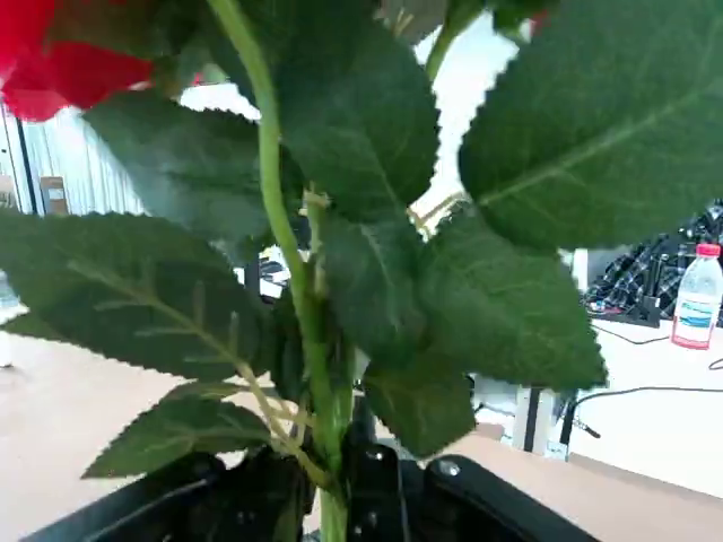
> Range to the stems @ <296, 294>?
~10.0 cm
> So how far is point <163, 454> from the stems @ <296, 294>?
~4.8 cm
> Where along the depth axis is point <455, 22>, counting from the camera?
~9.5 cm
